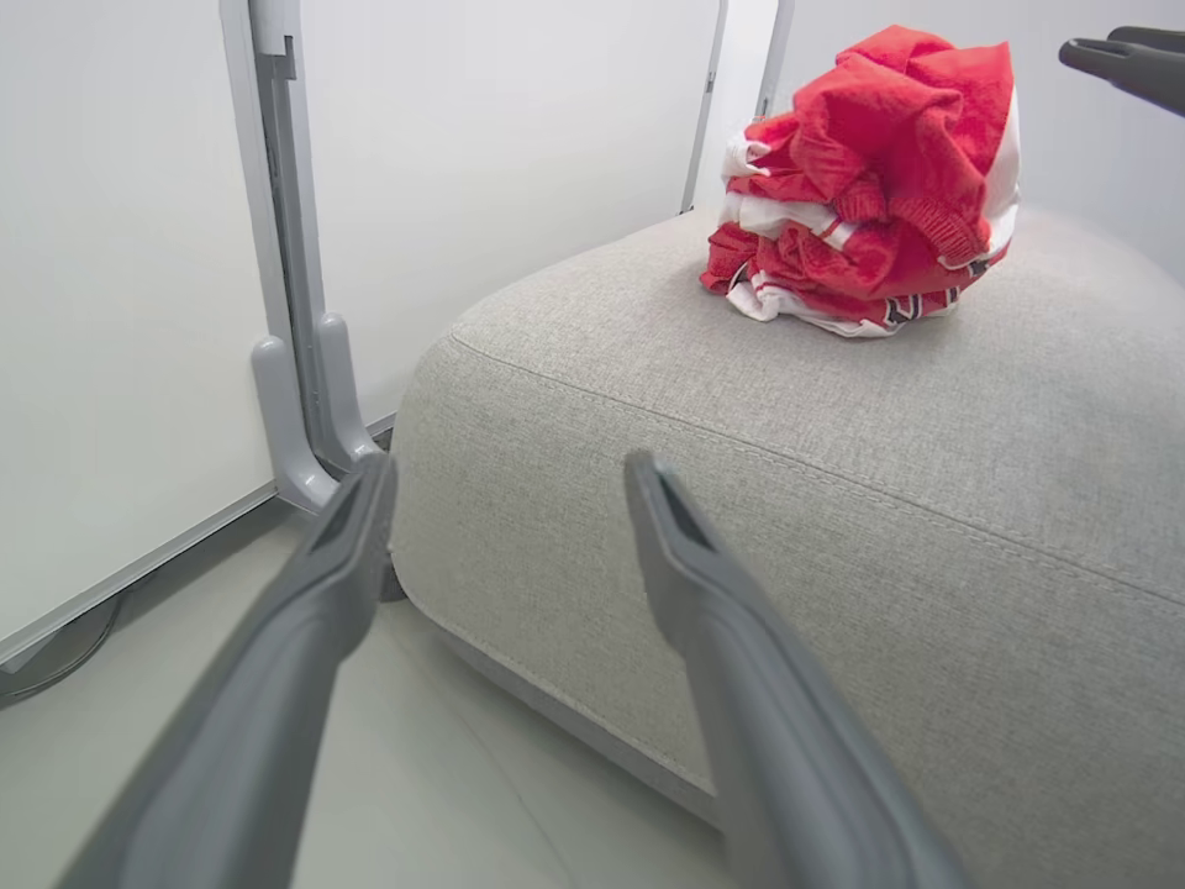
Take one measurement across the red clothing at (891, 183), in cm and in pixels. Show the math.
Physical size ≈ 15.8 cm
Opposite edges: (725, 152), (1018, 208)
Apparent size = √((1018 − 725)² + (208 − 152)²) = 298 px
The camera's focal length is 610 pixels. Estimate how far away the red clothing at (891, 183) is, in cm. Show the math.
Depth = focal length × physical size ÷ apparent size = 610 × 15.8 ÷ 298 = 32.3 cm
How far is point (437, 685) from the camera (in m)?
0.55
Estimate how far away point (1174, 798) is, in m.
0.22
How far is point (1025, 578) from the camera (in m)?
0.24
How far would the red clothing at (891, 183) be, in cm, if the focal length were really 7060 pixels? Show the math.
Depth = focal length × physical size ÷ apparent size = 7060 × 15.8 ÷ 298 = 374.3 cm
